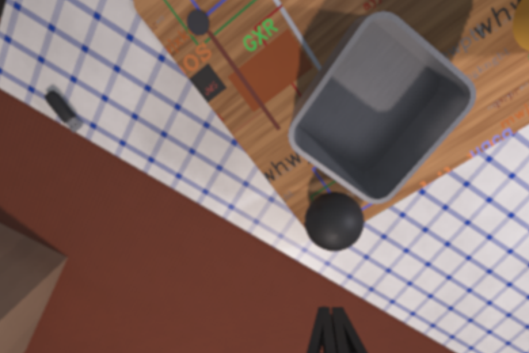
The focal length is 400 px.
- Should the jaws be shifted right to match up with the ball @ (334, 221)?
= Yes
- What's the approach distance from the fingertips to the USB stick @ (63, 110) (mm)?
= 335
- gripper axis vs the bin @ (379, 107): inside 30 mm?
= No
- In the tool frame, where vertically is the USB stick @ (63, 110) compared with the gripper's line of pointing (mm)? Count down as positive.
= -8
